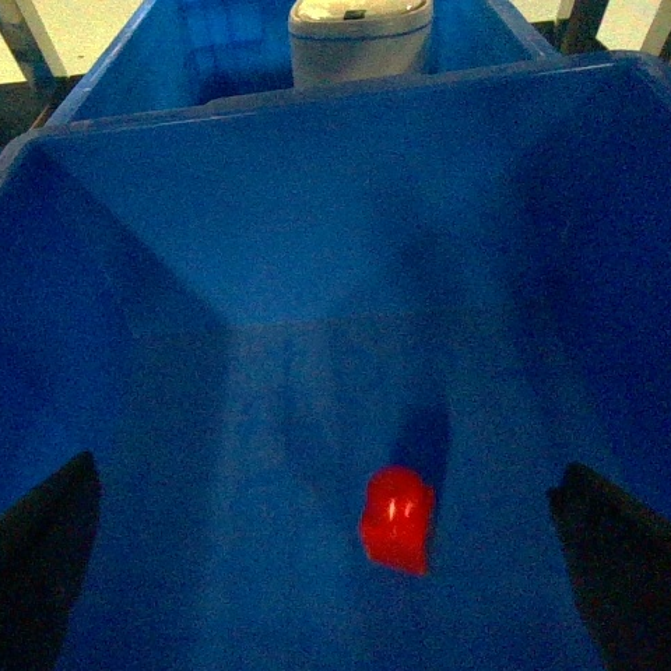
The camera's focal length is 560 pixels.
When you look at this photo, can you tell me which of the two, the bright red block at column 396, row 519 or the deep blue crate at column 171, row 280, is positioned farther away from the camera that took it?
deep blue crate
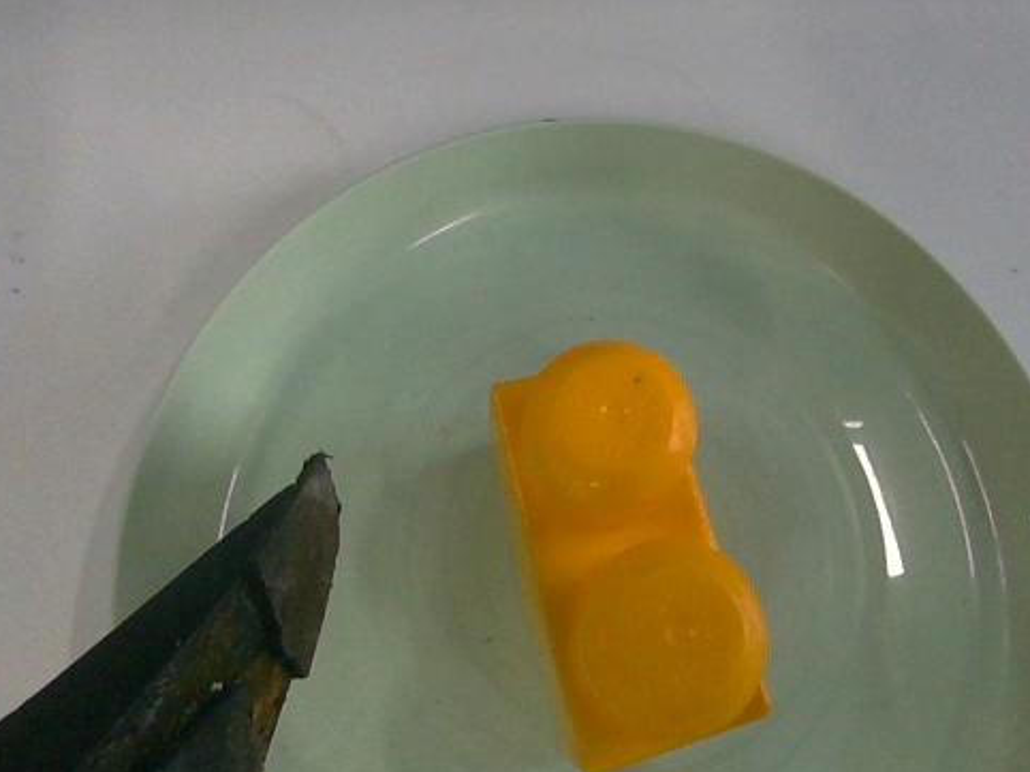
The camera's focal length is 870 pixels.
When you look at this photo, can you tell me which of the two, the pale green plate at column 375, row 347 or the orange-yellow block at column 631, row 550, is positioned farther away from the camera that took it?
pale green plate
